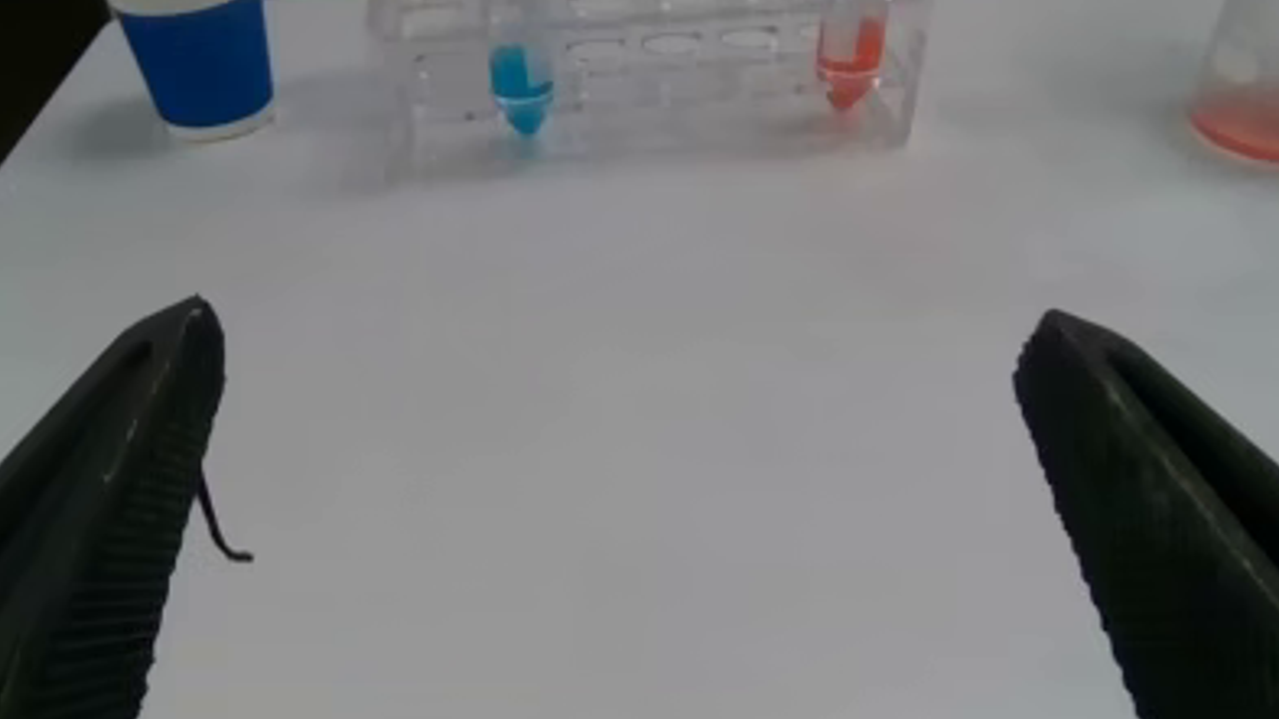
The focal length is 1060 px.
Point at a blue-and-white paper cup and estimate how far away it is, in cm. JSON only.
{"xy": [209, 17], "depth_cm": 48.3}
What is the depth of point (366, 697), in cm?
28.1
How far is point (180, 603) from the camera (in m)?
0.309
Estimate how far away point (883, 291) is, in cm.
39.5
